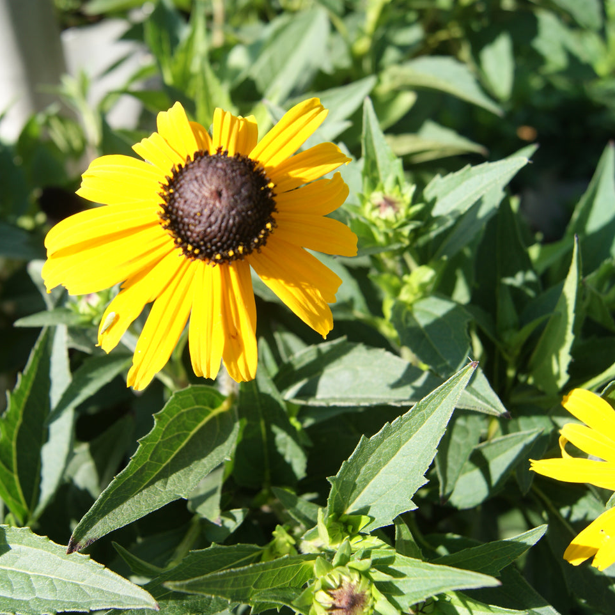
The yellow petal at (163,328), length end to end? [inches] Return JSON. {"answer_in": 1.0}
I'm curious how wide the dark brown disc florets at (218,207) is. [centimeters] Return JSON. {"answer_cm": 2.0}
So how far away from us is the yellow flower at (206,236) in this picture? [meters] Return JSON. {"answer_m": 0.141}
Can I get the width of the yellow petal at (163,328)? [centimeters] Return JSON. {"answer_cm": 0.7}
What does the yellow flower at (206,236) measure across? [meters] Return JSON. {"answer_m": 0.060}
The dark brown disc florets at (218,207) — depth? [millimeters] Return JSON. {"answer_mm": 139}
